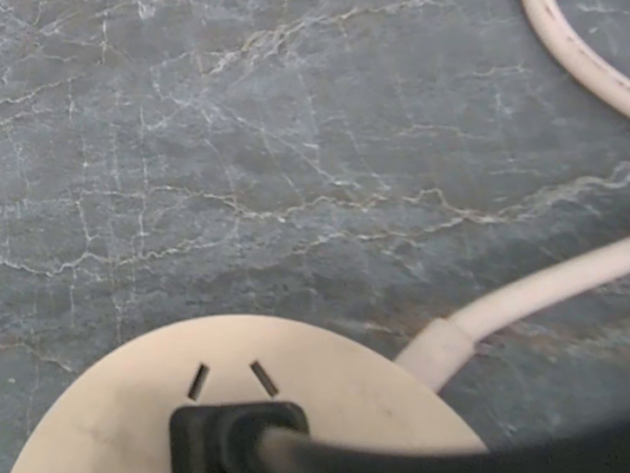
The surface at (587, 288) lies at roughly 17.9 centimeters from the camera.
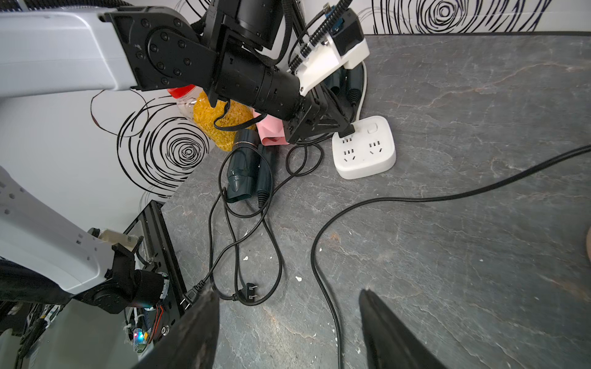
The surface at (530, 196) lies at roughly 24.0 centimeters from the camera.
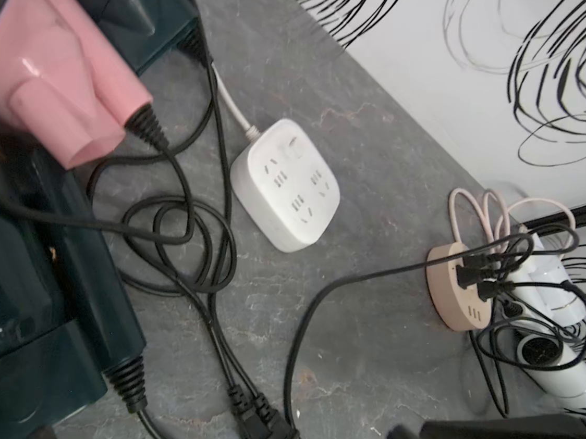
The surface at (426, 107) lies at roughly 67.3 centimeters from the camera.
